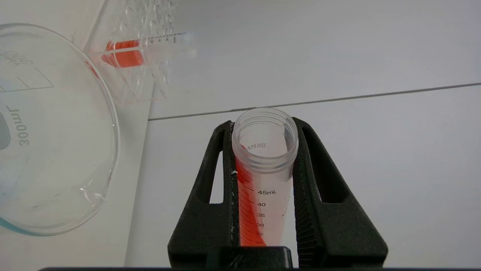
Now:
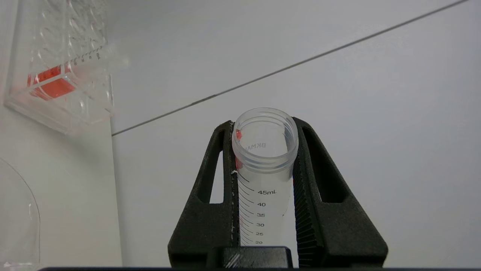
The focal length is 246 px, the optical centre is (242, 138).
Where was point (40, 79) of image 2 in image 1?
[117, 47]
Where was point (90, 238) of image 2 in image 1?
[107, 208]
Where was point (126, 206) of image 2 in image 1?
[143, 190]
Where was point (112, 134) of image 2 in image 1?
[149, 119]
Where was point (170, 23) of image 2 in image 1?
[230, 35]
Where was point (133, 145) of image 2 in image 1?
[166, 134]
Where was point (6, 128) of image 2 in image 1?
[75, 80]
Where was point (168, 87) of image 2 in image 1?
[213, 90]
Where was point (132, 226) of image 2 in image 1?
[144, 211]
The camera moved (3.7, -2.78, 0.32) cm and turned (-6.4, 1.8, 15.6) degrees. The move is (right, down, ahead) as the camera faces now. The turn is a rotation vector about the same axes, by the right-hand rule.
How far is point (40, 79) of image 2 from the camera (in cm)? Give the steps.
In image 1: (117, 47)
Lens distortion: small
Without the rotation = (117, 47) rotated by (6.4, -1.8, -15.6) degrees = (77, 54)
Disparity in x = 77 − 40 = 37 px
Pixels from centre = 77 − 242 = -165 px
Depth = (focal length × move right − pixels from centre × move ahead) ÷ disparity = (246 × 3.7 − (-165) × 0.32) ÷ 37 = (910.2 − (-52.8)) ÷ 37 = 963 ÷ 37 = 26.0 cm
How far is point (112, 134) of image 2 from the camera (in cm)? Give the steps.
In image 1: (149, 119)
Lens distortion: small
Without the rotation = (149, 119) rotated by (6.4, -1.8, -15.6) degrees = (134, 118)
Disparity in x = 134 − 112 = 22 px
Pixels from centre = 134 − 242 = -108 px
Depth = (focal length × move right − pixels from centre × move ahead) ÷ disparity = (246 × 3.7 − (-108) × 0.32) ÷ 22 = (910.2 − (-34.56)) ÷ 22 = 944.76 ÷ 22 = 42.9 cm
